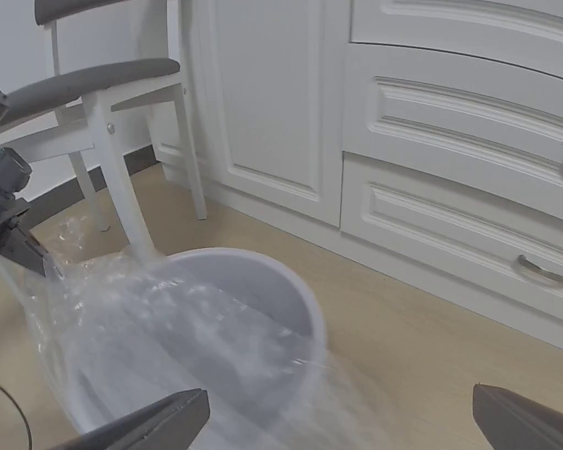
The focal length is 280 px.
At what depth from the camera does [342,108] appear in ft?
1.537

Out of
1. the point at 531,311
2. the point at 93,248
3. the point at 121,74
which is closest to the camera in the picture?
the point at 121,74

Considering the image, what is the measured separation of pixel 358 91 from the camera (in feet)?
1.386

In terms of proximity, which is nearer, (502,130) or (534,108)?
(534,108)

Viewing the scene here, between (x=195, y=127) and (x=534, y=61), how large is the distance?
77.8 centimetres

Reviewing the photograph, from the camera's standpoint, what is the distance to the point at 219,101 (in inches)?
26.50

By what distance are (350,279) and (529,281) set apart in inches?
13.99

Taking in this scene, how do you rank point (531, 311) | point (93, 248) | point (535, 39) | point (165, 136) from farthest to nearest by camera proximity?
1. point (165, 136)
2. point (93, 248)
3. point (531, 311)
4. point (535, 39)

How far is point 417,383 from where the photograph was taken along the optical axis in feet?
1.240

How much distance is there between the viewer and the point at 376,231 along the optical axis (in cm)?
54.1

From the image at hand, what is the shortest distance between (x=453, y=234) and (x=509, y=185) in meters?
0.133

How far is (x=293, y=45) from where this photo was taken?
1.552ft

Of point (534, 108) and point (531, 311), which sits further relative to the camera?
point (531, 311)

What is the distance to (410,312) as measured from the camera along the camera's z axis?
0.498 m

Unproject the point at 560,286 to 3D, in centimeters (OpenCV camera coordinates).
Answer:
(45.2, 9.3, 32.0)

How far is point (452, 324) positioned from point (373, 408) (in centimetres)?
23.5

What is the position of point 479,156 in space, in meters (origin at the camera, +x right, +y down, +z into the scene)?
(0.275, -0.104, 0.337)

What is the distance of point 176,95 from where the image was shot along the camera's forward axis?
63.8 cm

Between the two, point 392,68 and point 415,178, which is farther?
point 415,178

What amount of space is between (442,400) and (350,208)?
0.388 meters

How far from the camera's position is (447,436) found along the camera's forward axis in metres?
0.297

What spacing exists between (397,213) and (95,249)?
804 mm

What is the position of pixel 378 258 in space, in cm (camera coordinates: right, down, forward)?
(20.7, 7.1, 57.9)
